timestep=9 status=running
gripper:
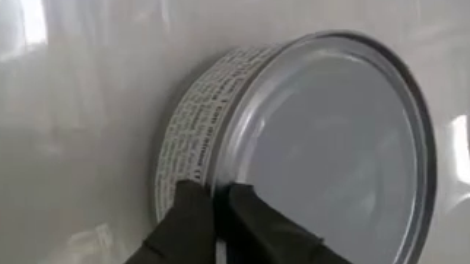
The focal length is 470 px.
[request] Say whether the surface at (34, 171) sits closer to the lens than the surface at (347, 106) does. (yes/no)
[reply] Yes
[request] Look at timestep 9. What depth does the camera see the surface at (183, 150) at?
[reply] Approx. 12.3 cm
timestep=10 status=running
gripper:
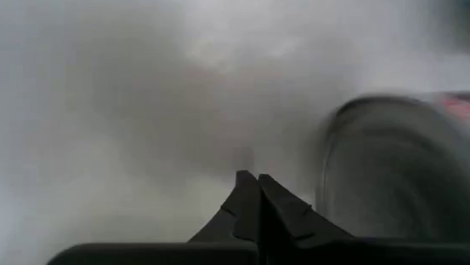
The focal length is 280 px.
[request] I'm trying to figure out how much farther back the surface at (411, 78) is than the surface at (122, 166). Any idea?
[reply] Approx. 3.0 cm
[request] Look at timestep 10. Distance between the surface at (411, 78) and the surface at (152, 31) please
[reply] Approx. 11.7 cm
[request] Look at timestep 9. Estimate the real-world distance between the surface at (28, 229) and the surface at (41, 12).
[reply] Approx. 5.5 cm
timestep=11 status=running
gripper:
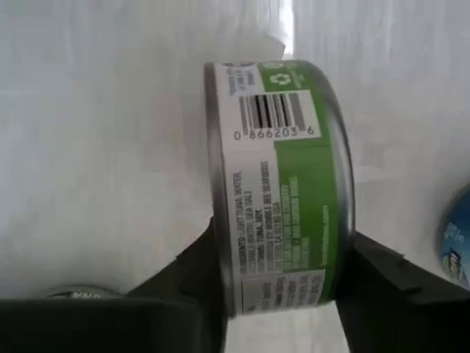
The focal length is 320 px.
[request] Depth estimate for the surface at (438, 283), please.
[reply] Approx. 6.0 cm
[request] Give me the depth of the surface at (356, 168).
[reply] Approx. 15.7 cm
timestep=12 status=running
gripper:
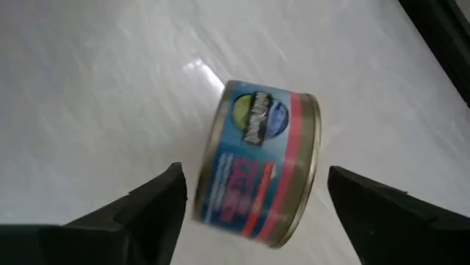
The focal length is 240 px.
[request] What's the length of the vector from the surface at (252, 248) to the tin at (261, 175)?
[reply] Approx. 11.0 cm
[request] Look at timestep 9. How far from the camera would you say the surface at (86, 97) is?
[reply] Approx. 12.2 cm
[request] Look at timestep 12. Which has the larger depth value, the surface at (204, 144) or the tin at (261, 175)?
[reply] The surface at (204, 144)
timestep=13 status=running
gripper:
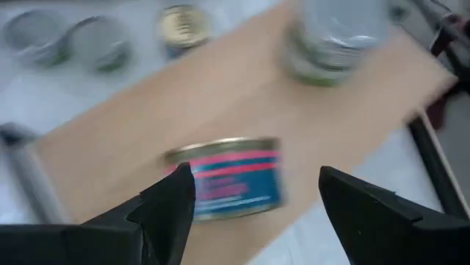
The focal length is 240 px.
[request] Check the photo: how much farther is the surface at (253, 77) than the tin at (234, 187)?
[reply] Approx. 8.5 cm
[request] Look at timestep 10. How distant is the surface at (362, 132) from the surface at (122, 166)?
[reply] Approx. 10.7 cm
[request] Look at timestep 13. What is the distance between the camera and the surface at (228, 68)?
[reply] Approx. 25.4 cm
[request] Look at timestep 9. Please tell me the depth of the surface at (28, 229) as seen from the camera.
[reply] Approx. 11.3 cm
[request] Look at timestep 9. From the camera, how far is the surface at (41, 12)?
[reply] Approx. 11.3 cm
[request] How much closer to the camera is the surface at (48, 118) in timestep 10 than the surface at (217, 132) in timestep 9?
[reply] 2.7 cm
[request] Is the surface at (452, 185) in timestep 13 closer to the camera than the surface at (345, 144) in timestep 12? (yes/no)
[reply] No
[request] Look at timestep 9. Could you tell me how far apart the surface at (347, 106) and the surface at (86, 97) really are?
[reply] Approx. 7.2 cm
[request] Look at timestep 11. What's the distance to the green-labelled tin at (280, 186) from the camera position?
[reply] Approx. 7.0 cm
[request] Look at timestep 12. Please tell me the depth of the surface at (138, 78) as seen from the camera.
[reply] Approx. 17.0 cm
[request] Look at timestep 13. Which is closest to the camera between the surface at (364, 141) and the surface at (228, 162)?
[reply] The surface at (228, 162)
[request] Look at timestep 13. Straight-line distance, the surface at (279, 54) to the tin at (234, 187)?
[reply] Approx. 16.5 cm
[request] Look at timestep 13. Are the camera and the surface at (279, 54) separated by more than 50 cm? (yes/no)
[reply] No
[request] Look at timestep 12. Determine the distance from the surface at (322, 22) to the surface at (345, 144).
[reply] Approx. 9.6 cm
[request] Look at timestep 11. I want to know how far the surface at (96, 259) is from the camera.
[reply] Approx. 16.8 cm
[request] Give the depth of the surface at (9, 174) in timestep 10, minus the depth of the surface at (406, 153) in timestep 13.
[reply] -29.6 cm
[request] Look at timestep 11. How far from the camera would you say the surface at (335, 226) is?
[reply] Approx. 7.2 cm
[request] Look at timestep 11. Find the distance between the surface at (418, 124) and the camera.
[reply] Approx. 15.2 cm
